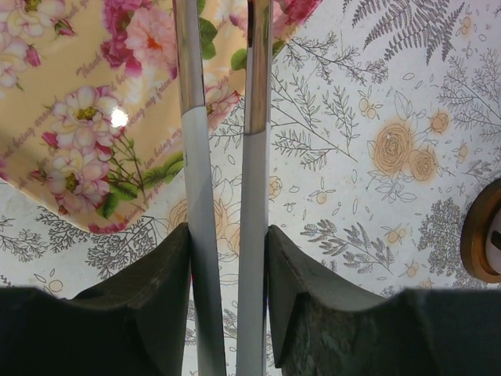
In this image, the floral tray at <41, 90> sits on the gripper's left.
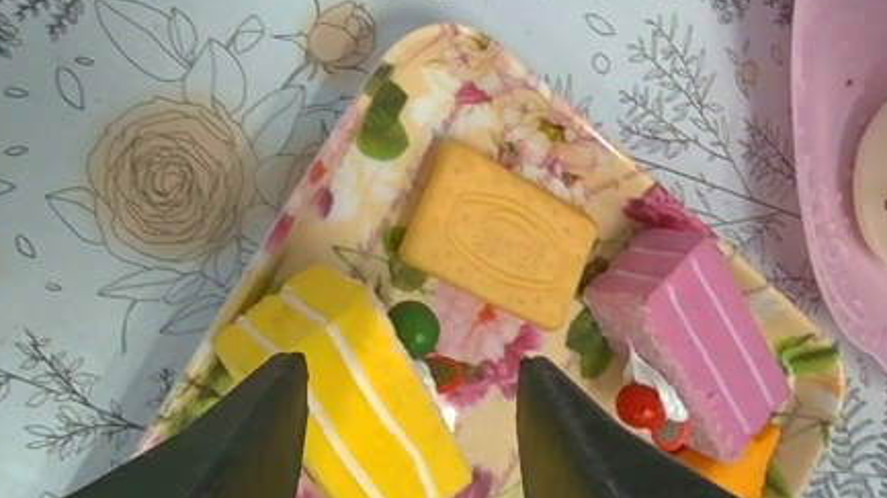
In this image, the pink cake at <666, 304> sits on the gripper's right.
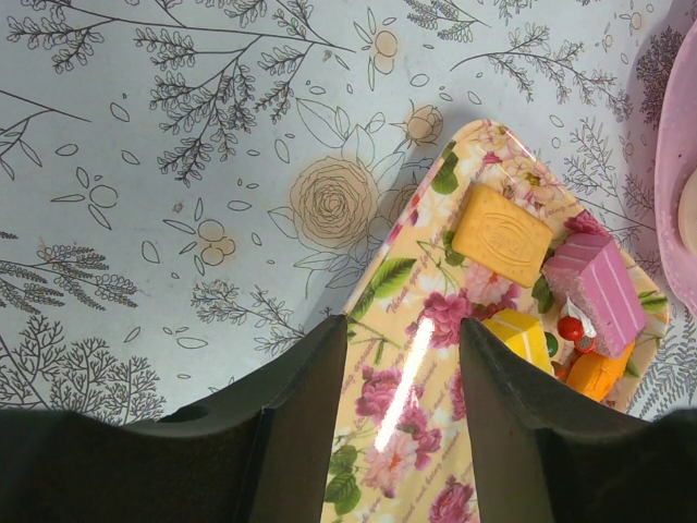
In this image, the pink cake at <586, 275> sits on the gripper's right.
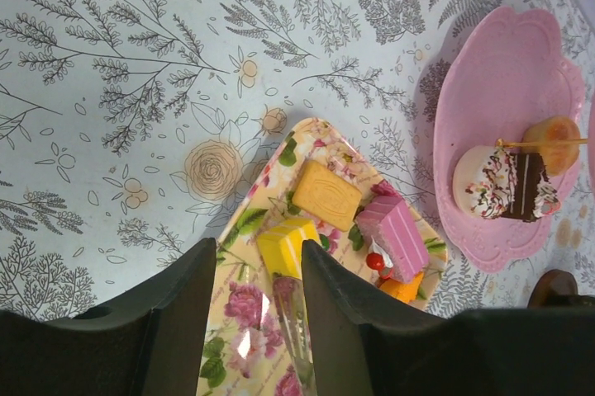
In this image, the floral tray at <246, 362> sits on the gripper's left.
